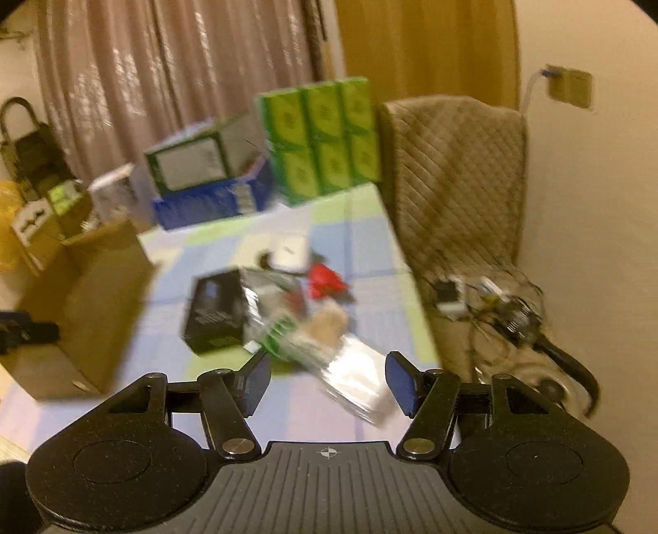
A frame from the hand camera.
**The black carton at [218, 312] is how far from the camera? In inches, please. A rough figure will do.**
Roughly 15 inches.

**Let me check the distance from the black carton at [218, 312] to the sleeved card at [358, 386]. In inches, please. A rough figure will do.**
roughly 8 inches

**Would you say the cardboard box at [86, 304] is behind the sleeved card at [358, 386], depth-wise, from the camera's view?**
Yes.

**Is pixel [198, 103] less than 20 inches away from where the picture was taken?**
No.

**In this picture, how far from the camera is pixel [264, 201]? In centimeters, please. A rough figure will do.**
It's about 70 centimeters away.

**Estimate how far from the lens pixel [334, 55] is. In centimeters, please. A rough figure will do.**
About 80 centimeters.

